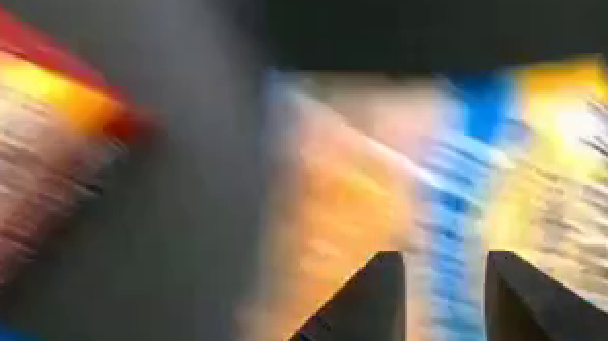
Out of point (547,313) and point (5,311), closest to the camera is point (547,313).
The segment joining point (405,15) and point (311,292) has a length of 11 centimetres.
The estimated depth of point (337,72) from the camera is 25 centimetres.
